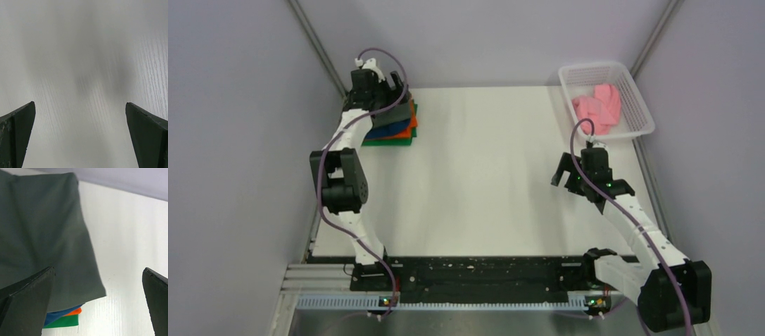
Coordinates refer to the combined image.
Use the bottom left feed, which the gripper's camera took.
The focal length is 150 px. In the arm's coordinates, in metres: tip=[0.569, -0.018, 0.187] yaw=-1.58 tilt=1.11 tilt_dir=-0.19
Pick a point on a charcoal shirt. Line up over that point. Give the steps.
Charcoal shirt: pixel (15, 231)
Where the gripper would land: (80, 275)
Offset right in the image ≈ -0.088 m
Offset up in the image ≈ 0.056 m
Image right, in the arm's axes = (cos(yaw), sin(yaw)) = (cos(-1.58), sin(-1.58)) = (-0.009, -1.000)
Image up, in the arm's axes = (-sin(yaw), cos(yaw)) = (1.000, -0.009)
Move = offset right × image right + offset up × image up = -0.088 × (-0.009, -1.000) + 0.056 × (1.000, -0.009) = (0.057, 0.087) m
New position = tip + move = (0.569, -0.018) + (0.057, 0.087) = (0.626, 0.069) m
Distance to move = √(0.057² + 0.087²) = 0.104 m
Lined up before moving (within 0.02 m)? 0.104 ≥ 0.02, so no
